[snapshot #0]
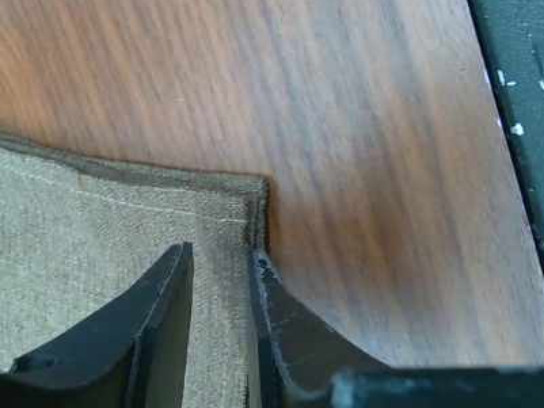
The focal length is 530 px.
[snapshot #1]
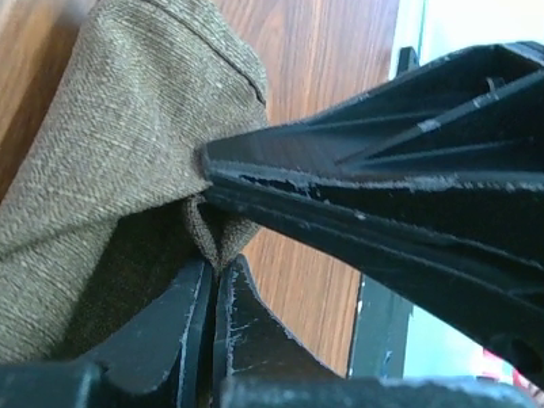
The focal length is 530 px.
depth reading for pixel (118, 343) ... 8 cm
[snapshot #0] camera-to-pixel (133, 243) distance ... 18 cm
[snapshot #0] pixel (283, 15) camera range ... 15 cm
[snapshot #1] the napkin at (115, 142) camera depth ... 12 cm
